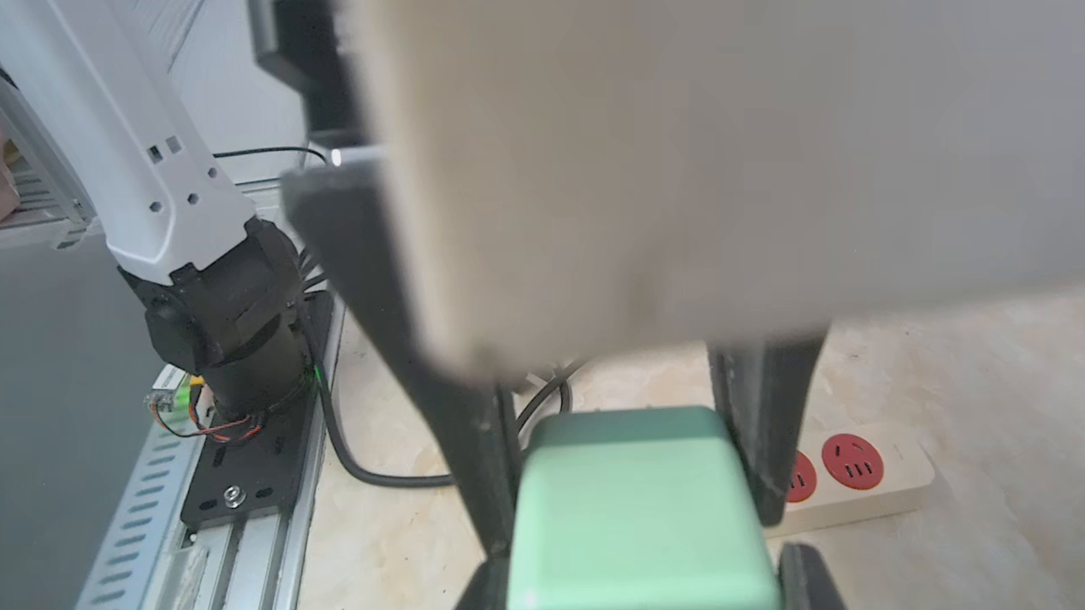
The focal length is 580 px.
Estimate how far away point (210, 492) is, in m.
0.376
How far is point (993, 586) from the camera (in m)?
0.332
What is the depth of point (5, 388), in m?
0.455
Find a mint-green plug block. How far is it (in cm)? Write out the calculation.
Pixel: (637, 554)
Endpoints: (510, 574), (770, 560)
Size in the image = sqrt((770 - 510)**2 + (574 - 560)**2) = 260 px
Real size ~ 3.8 cm
Distance = focal length * real size / size in the image = 580 * 3.8 / 260 = 8.5 cm
